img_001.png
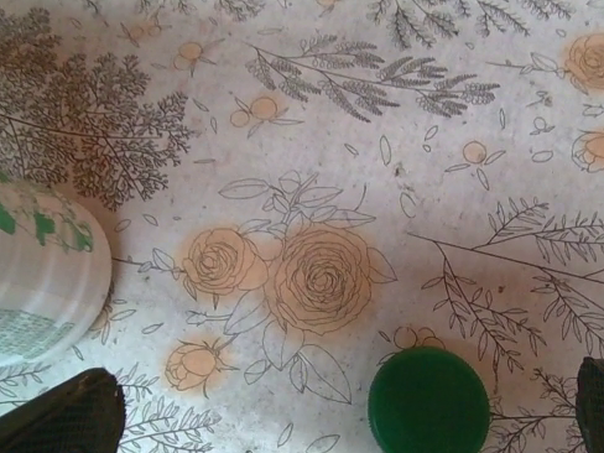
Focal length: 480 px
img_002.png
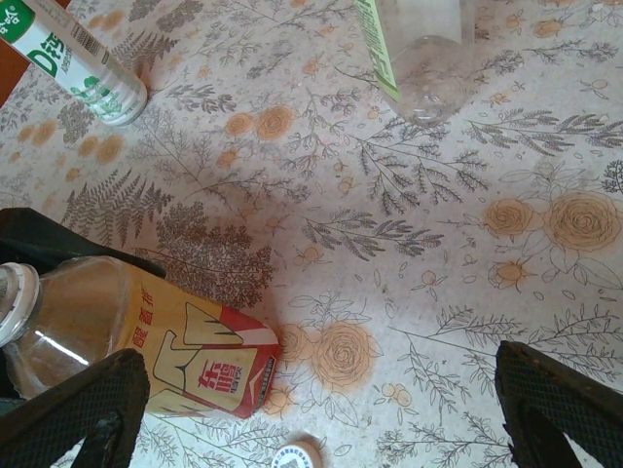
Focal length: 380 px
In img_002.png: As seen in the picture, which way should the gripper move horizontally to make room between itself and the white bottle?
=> right
